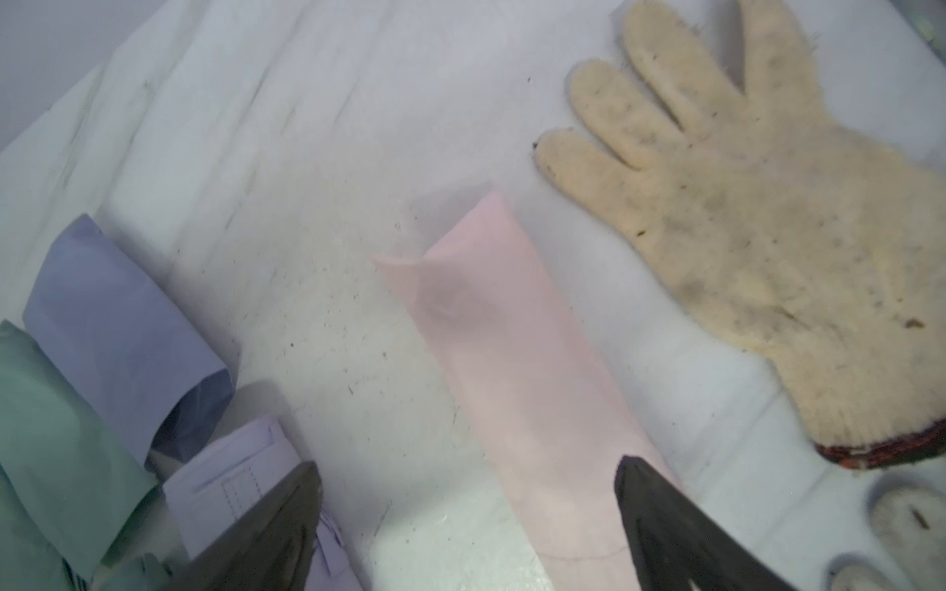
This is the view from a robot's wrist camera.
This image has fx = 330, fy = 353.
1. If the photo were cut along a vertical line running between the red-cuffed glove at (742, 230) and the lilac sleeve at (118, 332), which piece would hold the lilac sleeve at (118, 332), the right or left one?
Left
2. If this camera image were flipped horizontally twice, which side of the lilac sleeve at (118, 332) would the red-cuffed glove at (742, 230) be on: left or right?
Right
